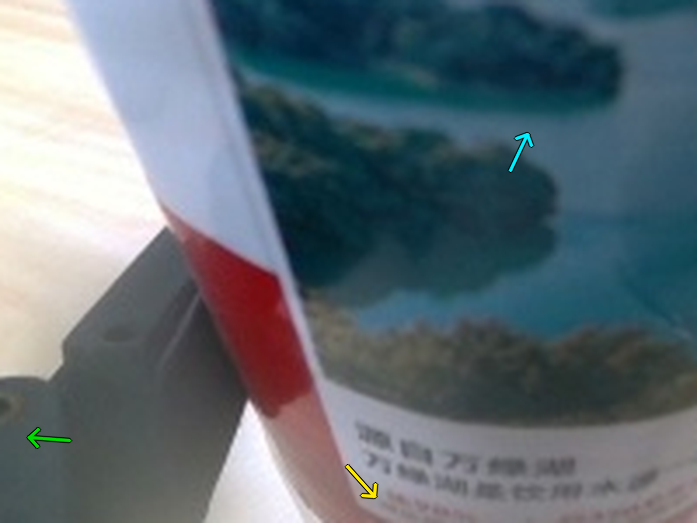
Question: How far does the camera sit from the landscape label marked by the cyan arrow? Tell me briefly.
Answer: About 4 cm from the camera.

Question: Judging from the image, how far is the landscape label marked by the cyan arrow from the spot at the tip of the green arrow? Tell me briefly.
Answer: Estimated: 5 cm.

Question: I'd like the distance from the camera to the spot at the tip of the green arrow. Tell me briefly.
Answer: Roughly 6 cm from the viewpoint.

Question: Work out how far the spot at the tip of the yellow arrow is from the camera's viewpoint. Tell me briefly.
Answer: Estimated at 7 cm.

